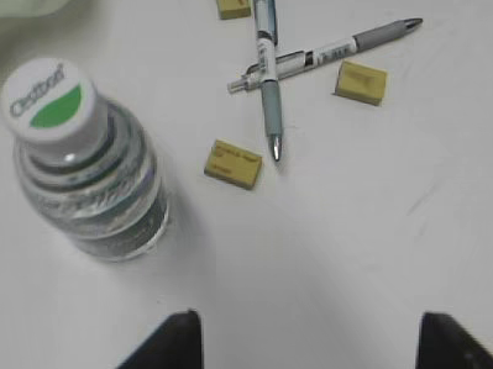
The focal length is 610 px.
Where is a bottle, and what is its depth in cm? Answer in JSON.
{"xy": [88, 172], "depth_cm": 24.3}
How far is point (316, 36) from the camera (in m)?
0.422
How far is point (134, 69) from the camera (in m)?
0.399
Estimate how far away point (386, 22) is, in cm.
43.2
